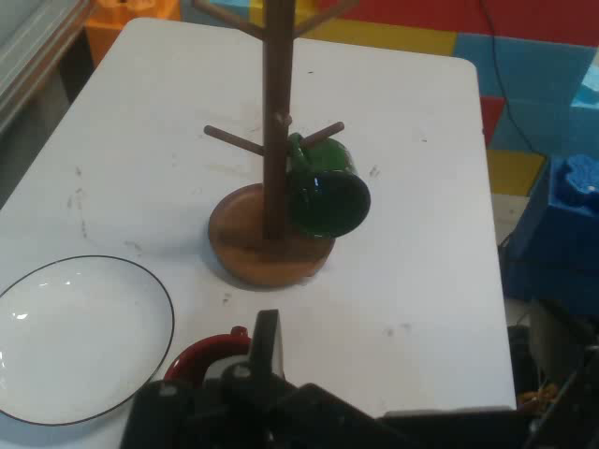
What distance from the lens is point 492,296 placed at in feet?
2.094

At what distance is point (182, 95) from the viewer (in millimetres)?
836

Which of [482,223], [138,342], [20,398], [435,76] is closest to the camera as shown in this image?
[20,398]

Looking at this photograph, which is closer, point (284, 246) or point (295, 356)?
point (295, 356)

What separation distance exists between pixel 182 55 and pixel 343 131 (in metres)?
0.298

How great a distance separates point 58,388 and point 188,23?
661 millimetres

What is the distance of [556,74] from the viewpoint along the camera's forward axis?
122.3 centimetres

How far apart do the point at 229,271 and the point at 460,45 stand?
0.831 metres

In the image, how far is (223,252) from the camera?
0.631 m

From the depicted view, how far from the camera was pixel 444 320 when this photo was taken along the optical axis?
2.007 feet

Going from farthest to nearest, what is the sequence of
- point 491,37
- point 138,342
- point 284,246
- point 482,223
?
point 491,37 > point 482,223 > point 284,246 > point 138,342

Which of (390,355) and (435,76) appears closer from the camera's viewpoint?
(390,355)

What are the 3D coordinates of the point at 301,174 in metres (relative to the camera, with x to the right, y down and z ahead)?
(0.002, -0.049, 0.561)

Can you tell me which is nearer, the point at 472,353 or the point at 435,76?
the point at 472,353

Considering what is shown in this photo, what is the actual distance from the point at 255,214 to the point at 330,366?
0.205 m

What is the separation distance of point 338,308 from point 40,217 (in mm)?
363

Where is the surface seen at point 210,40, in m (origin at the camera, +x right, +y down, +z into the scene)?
(-0.148, -0.302, 0.936)

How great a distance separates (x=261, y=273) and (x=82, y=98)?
16.06 inches

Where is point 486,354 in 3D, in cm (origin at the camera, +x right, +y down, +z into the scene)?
(19.2, 13.5, 58.9)

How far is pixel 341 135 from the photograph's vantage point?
0.804 m

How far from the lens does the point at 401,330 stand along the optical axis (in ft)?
1.970

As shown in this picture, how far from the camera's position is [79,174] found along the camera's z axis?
71.8cm

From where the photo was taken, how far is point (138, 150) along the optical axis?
0.755 metres
